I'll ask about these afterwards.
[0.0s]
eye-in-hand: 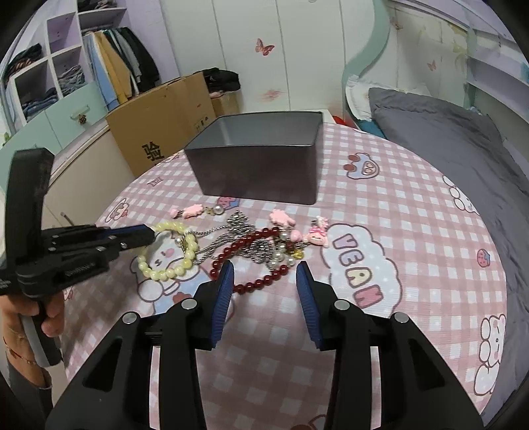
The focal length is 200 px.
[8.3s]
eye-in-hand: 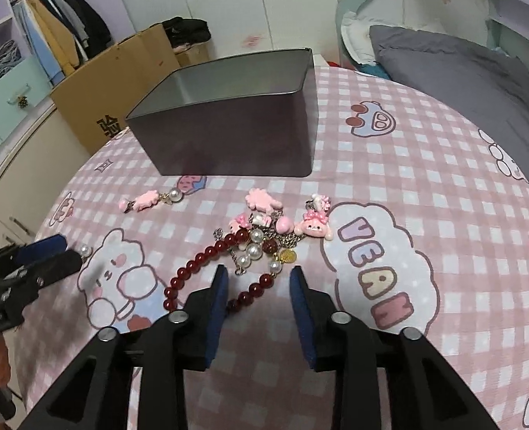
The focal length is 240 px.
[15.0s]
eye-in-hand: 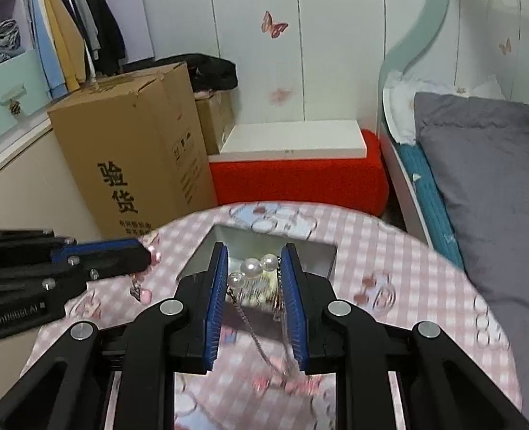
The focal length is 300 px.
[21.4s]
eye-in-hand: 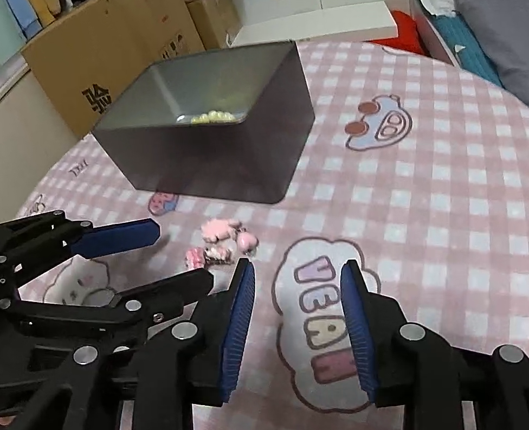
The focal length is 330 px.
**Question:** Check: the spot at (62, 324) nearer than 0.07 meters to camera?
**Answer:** No

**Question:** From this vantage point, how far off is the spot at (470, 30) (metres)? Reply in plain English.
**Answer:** The camera is separated from the spot at (470, 30) by 0.730 meters.

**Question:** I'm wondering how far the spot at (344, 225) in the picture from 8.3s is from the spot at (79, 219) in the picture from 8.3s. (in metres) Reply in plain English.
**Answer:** The straight-line distance between the spot at (79, 219) in the picture from 8.3s and the spot at (344, 225) in the picture from 8.3s is 0.255 meters.

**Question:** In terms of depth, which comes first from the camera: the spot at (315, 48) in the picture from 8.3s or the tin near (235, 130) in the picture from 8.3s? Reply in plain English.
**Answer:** Of the spot at (315, 48) in the picture from 8.3s and the tin near (235, 130) in the picture from 8.3s, the shallower in depth is the tin near (235, 130) in the picture from 8.3s.

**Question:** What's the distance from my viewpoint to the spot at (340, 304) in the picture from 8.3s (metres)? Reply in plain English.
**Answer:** The camera is separated from the spot at (340, 304) in the picture from 8.3s by 0.115 meters.

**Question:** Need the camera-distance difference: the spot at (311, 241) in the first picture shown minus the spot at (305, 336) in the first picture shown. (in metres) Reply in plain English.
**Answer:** With the spot at (305, 336) in the first picture shown set to zero depth, the spot at (311, 241) in the first picture shown sits at 0.050 meters.

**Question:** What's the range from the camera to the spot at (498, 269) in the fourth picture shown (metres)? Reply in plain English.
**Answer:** From the lens, the spot at (498, 269) in the fourth picture shown is about 0.140 meters away.

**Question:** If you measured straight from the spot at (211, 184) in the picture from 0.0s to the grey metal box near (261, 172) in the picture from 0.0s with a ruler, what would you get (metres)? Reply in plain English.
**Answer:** In the real scene, the spot at (211, 184) in the picture from 0.0s and the grey metal box near (261, 172) in the picture from 0.0s are separated by 0.069 meters, point to point.

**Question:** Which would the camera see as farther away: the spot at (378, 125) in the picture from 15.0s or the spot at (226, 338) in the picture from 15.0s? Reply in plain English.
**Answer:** From the camera's viewpoint, the farther of the spot at (378, 125) in the picture from 15.0s and the spot at (226, 338) in the picture from 15.0s is the spot at (378, 125) in the picture from 15.0s.

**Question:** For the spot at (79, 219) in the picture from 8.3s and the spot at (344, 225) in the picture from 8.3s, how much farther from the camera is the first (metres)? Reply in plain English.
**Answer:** The extra depth of the spot at (79, 219) in the picture from 8.3s over the spot at (344, 225) in the picture from 8.3s is 0.061 meters.

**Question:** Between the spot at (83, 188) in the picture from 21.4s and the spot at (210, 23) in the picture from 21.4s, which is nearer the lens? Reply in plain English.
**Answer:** Between the spot at (83, 188) in the picture from 21.4s and the spot at (210, 23) in the picture from 21.4s, the nearer to the camera turns out to be the spot at (83, 188) in the picture from 21.4s.

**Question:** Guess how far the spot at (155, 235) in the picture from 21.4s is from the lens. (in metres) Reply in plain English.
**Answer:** The picture puts the spot at (155, 235) in the picture from 21.4s at a depth of 0.210 meters.

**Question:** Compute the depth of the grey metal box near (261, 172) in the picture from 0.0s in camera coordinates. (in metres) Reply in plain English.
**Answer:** The grey metal box near (261, 172) in the picture from 0.0s lies at roughly 0.195 meters from the camera.

